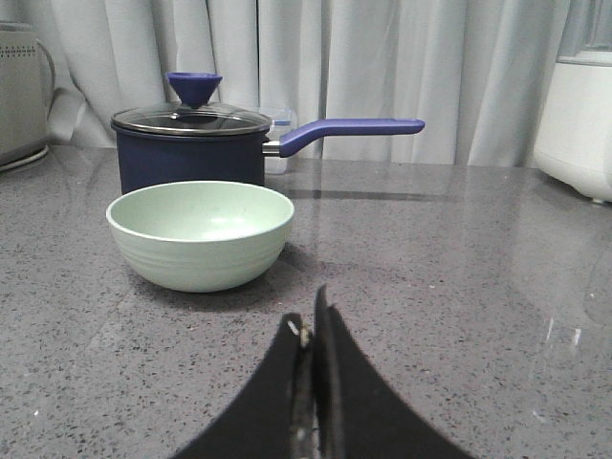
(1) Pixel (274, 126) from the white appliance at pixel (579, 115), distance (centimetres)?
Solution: 37.8 centimetres
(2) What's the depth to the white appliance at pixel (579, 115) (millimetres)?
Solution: 565 millimetres
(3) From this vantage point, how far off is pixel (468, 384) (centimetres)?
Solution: 25.7 centimetres
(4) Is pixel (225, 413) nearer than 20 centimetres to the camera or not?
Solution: yes
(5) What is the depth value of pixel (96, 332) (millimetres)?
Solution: 290 millimetres
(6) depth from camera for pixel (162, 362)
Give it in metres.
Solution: 0.265 metres
